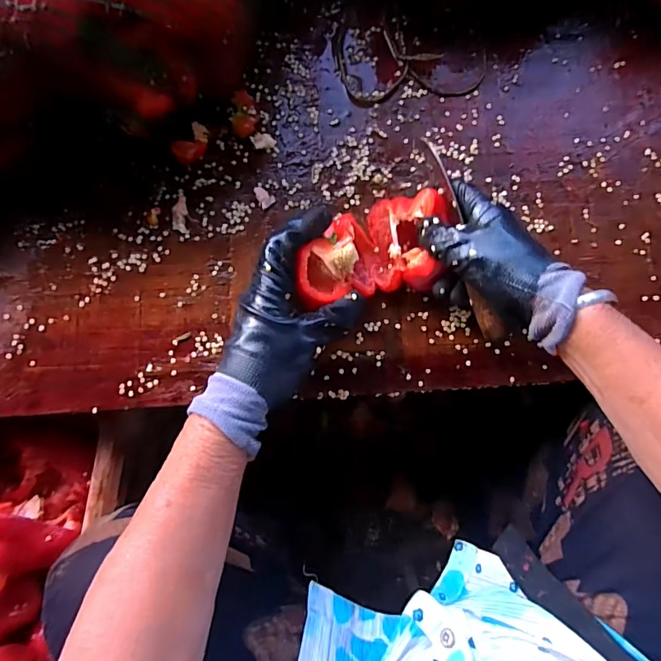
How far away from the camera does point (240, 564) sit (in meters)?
0.381

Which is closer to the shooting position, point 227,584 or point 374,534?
point 227,584

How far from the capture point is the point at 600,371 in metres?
0.269

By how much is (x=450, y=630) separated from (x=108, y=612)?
24.4cm

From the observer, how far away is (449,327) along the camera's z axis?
0.387 m

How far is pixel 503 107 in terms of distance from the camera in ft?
1.303

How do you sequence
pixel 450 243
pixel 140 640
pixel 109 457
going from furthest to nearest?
pixel 109 457 > pixel 450 243 > pixel 140 640

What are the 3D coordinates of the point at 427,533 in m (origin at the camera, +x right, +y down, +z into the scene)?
(0.157, 0.320, 0.707)

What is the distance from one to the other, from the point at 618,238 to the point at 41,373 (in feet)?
1.788

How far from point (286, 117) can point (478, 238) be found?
0.757ft

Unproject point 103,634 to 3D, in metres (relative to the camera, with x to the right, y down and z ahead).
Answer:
(-0.123, 0.163, 0.258)

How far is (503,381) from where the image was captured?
38.6 centimetres

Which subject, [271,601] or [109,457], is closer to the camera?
[271,601]

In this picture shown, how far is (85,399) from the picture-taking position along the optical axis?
396mm

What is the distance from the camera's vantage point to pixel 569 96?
397mm

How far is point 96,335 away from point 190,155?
183 mm

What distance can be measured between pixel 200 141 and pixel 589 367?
0.371m

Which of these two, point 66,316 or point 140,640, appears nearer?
point 140,640

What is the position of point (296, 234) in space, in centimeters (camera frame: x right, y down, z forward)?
(-2.4, -7.2, 31.2)

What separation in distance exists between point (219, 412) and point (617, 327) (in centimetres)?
26.2

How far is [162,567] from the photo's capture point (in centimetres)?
27.0

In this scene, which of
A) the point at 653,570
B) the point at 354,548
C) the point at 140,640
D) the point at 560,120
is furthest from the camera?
the point at 354,548

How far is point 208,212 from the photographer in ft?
1.315
